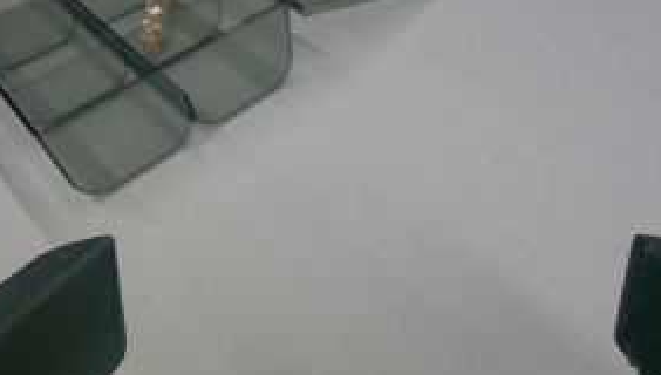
- Given 0.5 metres, is the box at (106, 59) nearer the camera than that?
= yes
- Now find how far point (219, 221) is from point (176, 118). Answer in m. Leave out the unit.
= 0.068
- Guess how far point (69, 364) is from the lens. Answer in m. Leave out the unit.
= 0.071
- Judging from the image, how far is the box at (106, 59) from point (430, 120) (m)? Leave out the unit.
= 0.180
- In this picture, how far from the camera is point (416, 59) (m)? Leave out the unit.
= 0.273
- Would you say point (535, 48) lies more than 0.7 metres from where the camera is?
= no
